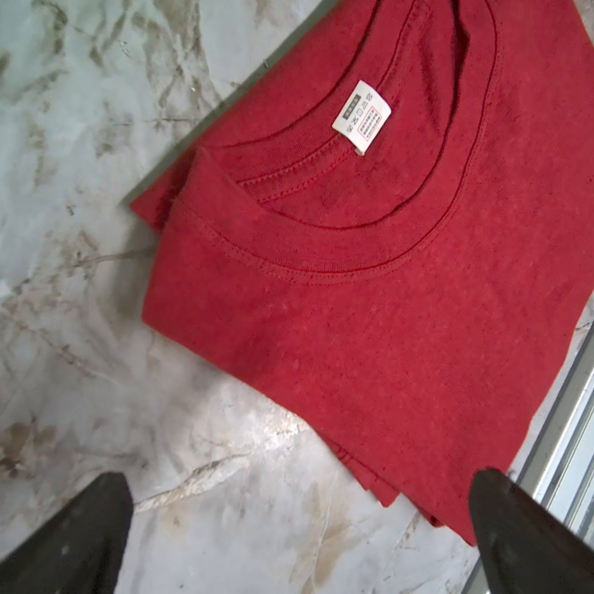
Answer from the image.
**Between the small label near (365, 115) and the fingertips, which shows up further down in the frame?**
The fingertips

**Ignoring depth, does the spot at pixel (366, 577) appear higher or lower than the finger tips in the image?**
Lower

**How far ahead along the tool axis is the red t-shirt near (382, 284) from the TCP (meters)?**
0.088 meters

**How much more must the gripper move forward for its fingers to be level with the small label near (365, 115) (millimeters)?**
118 millimeters

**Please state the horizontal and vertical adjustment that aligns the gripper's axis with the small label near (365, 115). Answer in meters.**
0.028 meters to the right, then 0.077 meters up

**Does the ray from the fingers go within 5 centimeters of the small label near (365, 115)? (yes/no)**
No

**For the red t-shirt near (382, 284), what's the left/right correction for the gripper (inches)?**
1.4 inches to the right

